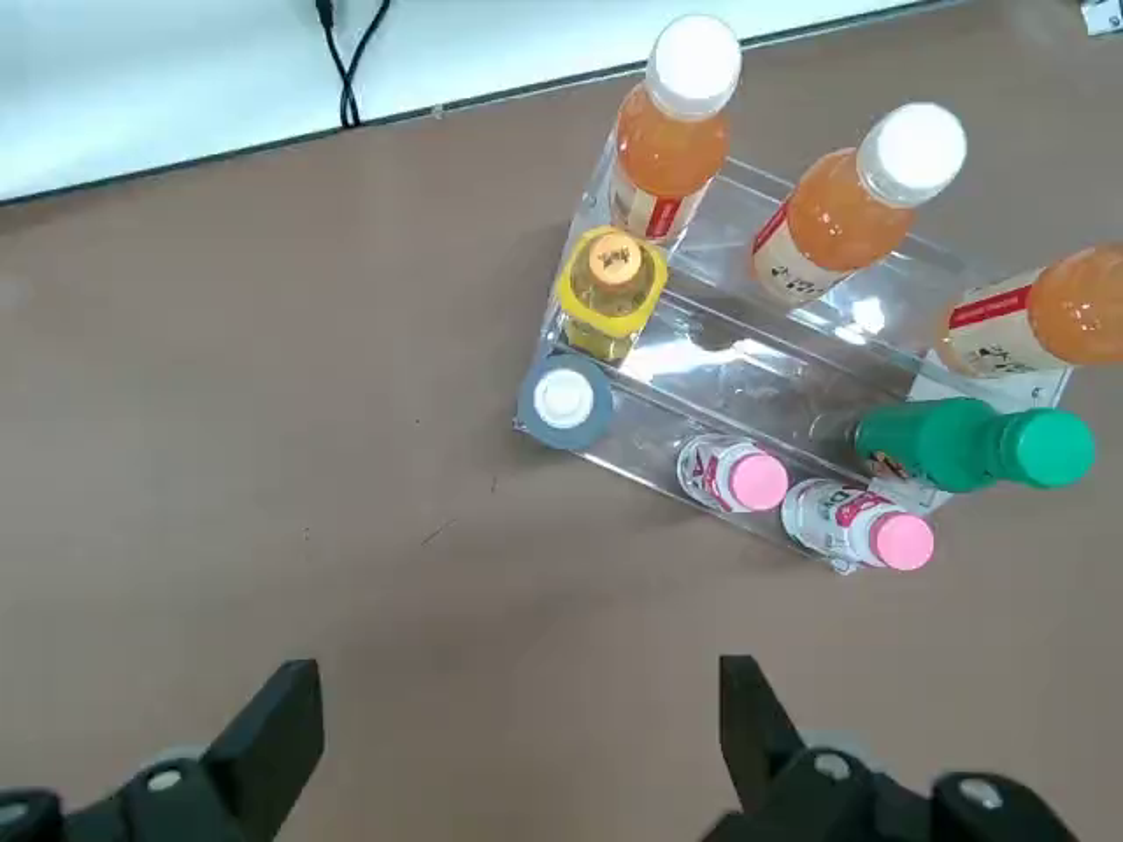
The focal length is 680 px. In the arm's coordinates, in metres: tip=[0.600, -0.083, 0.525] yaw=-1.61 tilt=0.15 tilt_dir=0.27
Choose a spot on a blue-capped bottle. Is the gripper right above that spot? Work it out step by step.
Blue-capped bottle: at (564, 400)
Where the gripper would land: (582, 495)
Offset right in the image ≈ -0.006 m
Offset up in the image ≈ 0.079 m
Image right, in the arm's axes = (cos(yaw), sin(yaw)) = (cos(-1.61), sin(-1.61)) = (-0.039, -0.999)
Image up, in the arm's axes = (-sin(yaw), cos(yaw)) = (0.999, -0.039)
Move = offset right * image right + offset up * image up = -0.006 * (-0.039, -0.999) + 0.079 * (0.999, -0.039) = (0.079, 0.003) m
New position = tip + move = (0.600, -0.083) + (0.079, 0.003) = (0.679, -0.080) m
Length of the move = sqrt(0.079^2 + 0.003^2) = 0.079 m
Lined up (within 0.02 m)? 0.079 >= 0.02, so no
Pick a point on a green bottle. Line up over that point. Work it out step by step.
Green bottle: at (965, 441)
Where the gripper would land: (582, 495)
Offset right in the image ≈ 0.249 m
Offset up in the image ≈ 0.051 m
Image right, in the arm's axes = (cos(yaw), sin(yaw)) = (cos(-1.61), sin(-1.61)) = (-0.039, -0.999)
Image up, in the arm's axes = (-sin(yaw), cos(yaw)) = (0.999, -0.039)
Move = offset right * image right + offset up * image up = 0.249 * (-0.039, -0.999) + 0.051 * (0.999, -0.039) = (0.041, -0.251) m
New position = tip + move = (0.600, -0.083) + (0.041, -0.251) = (0.641, -0.334) m
Length of the move = sqrt(0.041^2 + (-0.251)^2) = 0.254 m
Lined up to begin with (within 0.02 m)? 0.254 >= 0.02, so no
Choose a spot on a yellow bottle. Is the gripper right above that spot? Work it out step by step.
Yellow bottle: at (609, 290)
Where the gripper would land: (582, 495)
Offset right in the image ≈ 0.024 m
Offset up in the image ≈ 0.135 m
Image right, in the arm's axes = (cos(yaw), sin(yaw)) = (cos(-1.61), sin(-1.61)) = (-0.039, -0.999)
Image up, in the arm's axes = (-sin(yaw), cos(yaw)) = (0.999, -0.039)
Move = offset right * image right + offset up * image up = 0.024 * (-0.039, -0.999) + 0.135 * (0.999, -0.039) = (0.134, -0.029) m
New position = tip + move = (0.600, -0.083) + (0.134, -0.029) = (0.734, -0.112) m
Length of the move = sqrt(0.134^2 + (-0.029)^2) = 0.137 m
Lined up (within 0.02 m)? 0.137 >= 0.02, so no
